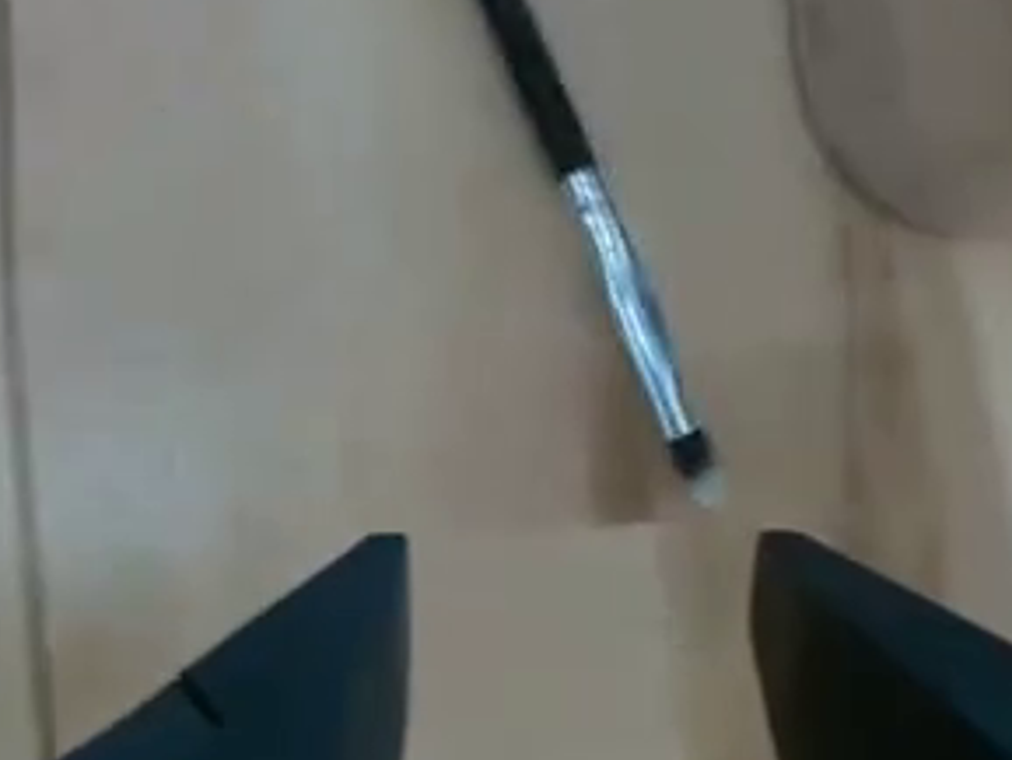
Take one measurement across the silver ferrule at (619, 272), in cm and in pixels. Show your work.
Physical size: about 4.2 cm
Edge pixels: (578, 170), (685, 436)
Size in the image = sqrt((685 - 578)^2 + (436 - 170)^2) = 287 px
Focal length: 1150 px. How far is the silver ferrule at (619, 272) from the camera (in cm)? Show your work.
Distance = focal length * physical size / size in the image = 1150 * 4.2 / 287 = 16.8 cm
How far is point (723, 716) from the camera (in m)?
0.165
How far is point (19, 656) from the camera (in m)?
0.152
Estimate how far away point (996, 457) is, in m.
0.175
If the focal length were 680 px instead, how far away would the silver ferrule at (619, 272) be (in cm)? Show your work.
Distance = focal length * physical size / size in the image = 680 * 4.2 / 287 = 10.0 cm
